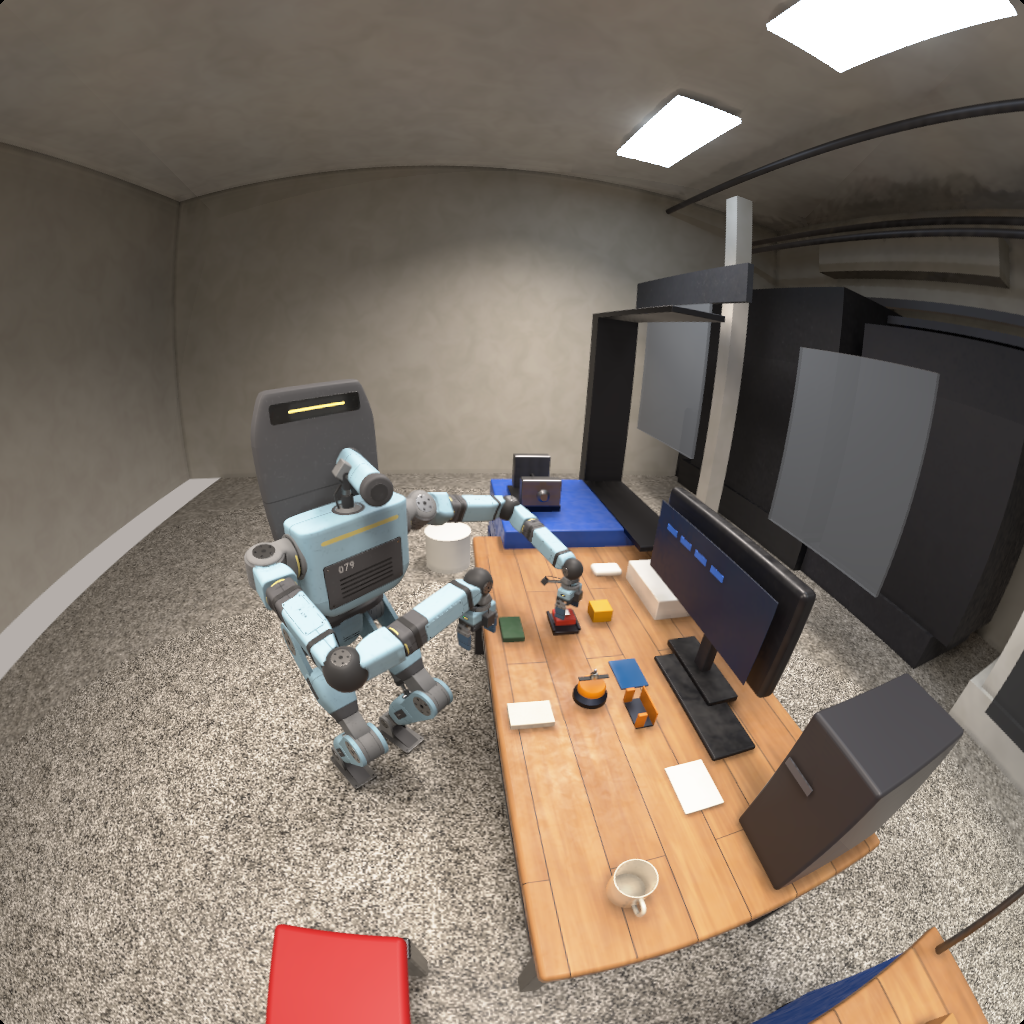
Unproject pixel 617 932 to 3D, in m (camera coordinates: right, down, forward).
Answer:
(0.218, 0.867, 0.578)

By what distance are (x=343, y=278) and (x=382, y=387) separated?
151.8cm

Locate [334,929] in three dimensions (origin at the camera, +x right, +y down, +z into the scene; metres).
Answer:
(-0.635, 1.494, 0.945)

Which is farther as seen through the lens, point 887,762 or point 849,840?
point 849,840

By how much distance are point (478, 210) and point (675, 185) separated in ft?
8.352

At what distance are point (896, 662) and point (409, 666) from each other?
341.7cm

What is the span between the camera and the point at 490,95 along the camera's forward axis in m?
2.514

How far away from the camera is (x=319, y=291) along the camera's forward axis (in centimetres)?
457.8

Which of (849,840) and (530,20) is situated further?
(530,20)

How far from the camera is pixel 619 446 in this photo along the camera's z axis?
2.856 meters

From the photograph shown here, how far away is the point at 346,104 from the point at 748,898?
5.254 m

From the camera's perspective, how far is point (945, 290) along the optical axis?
242.6cm

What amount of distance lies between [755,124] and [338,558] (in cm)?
448.8

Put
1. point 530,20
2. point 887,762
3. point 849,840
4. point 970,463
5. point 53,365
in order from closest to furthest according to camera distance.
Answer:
point 887,762 → point 849,840 → point 530,20 → point 970,463 → point 53,365

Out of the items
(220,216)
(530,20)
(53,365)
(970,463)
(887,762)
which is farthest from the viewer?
(220,216)

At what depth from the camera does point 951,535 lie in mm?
1942

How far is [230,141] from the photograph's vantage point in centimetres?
256.9

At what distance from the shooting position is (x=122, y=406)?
3516 mm

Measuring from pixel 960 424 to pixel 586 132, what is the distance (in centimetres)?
418.1

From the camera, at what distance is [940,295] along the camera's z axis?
2.510m

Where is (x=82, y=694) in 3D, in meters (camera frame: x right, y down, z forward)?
(-2.660, 1.130, 1.569)

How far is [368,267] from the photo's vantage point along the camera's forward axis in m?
4.564

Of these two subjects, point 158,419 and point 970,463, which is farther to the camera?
point 158,419
